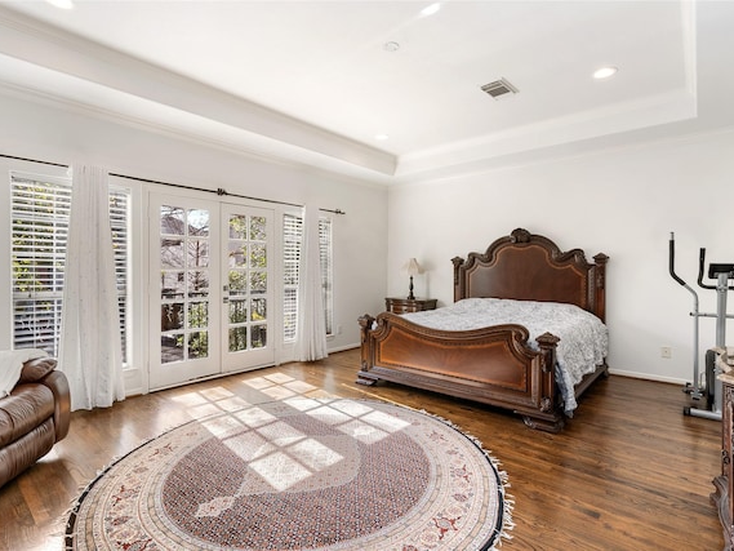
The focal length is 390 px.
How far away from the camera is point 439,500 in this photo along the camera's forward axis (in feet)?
6.59

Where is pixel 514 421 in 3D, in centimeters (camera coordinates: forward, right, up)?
(309, 116, -115)

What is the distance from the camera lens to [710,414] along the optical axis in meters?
3.03

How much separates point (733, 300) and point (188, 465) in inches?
194

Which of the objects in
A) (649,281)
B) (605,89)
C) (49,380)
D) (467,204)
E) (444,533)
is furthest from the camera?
(467,204)

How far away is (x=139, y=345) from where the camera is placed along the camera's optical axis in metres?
3.71

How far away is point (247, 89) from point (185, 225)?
1.48m

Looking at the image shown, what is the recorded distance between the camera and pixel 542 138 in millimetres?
4289

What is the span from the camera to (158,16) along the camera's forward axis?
2.48 meters

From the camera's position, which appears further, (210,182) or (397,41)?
(210,182)

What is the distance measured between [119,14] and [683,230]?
5175 millimetres

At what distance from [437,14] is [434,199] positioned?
346 centimetres

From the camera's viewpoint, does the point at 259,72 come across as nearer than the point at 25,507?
No

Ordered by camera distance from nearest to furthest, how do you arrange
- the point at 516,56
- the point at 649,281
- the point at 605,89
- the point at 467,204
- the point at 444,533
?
the point at 444,533 → the point at 516,56 → the point at 605,89 → the point at 649,281 → the point at 467,204

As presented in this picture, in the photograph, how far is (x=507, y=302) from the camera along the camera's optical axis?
15.6 ft

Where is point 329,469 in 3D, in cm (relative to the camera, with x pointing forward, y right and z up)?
(230, -22, -114)

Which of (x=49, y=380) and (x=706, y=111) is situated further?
(x=706, y=111)

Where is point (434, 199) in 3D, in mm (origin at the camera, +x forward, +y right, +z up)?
(5818, 999, 1134)

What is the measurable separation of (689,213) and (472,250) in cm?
235

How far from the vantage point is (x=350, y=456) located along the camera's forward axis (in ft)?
8.09

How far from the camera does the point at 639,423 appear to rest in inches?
118

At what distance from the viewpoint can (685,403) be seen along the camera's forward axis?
11.3ft

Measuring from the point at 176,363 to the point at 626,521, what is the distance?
150 inches
